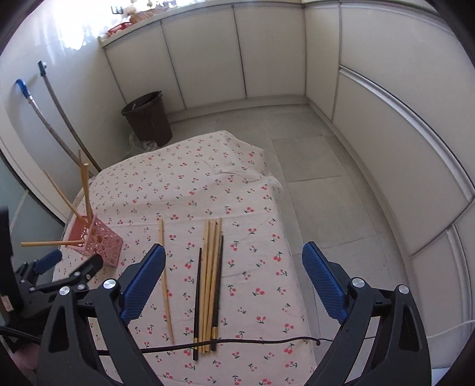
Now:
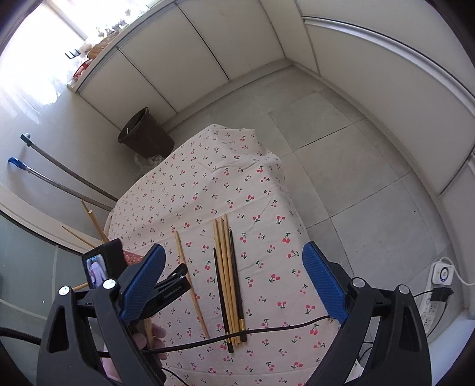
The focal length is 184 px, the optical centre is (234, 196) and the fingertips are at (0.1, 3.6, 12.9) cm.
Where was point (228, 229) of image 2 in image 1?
[220, 234]
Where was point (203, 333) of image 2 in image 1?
[166, 333]
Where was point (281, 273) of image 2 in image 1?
[266, 288]
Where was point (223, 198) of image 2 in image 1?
[222, 202]
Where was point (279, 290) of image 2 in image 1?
[261, 305]
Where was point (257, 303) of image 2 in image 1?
[235, 313]
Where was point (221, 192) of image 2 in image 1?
[220, 196]
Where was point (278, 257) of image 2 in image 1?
[266, 273]
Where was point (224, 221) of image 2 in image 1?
[218, 224]
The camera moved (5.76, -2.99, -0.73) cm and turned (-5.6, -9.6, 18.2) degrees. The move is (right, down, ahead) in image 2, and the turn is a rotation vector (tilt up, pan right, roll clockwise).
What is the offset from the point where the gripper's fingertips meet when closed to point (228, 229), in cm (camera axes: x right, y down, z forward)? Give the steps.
In image 1: (220, 234)
Lens distortion: small
Without the rotation = (220, 234) rotated by (5.6, 9.6, -18.2) degrees = (260, 214)
Parallax in x = 260 - 228 = 32 px
Pixels from centre = 260 - 234 = 26 px
Depth = (focal length * move right - pixels from centre * move ahead) / parallax = (184 * 5.76 - 26 * (-0.73)) / 32 = (1059.84 - (-18.98)) / 32 = 1078.82 / 32 = 33.7 cm
Right of the camera ≈ -1.1 cm
Down from the camera ≈ 6.3 cm
From the fingertips = (right, down, depth) - fingertips = (-1.1, 6.3, 33.7) - (0.1, 3.6, 12.9) = (-1.2, 2.7, 20.8) cm
Between the fingers? no
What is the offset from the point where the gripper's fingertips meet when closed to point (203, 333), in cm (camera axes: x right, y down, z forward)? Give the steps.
In image 1: (166, 333)
Lens distortion: too large to triangulate
Depth ≈ 25.9 cm
Right of the camera ≈ -5.6 cm
Down from the camera ≈ 24.8 cm
From the fingertips = (right, down, depth) - fingertips = (-5.6, 24.8, 25.9) - (0.1, 3.6, 12.9) = (-5.7, 21.2, 13.0) cm
Between the fingers? no
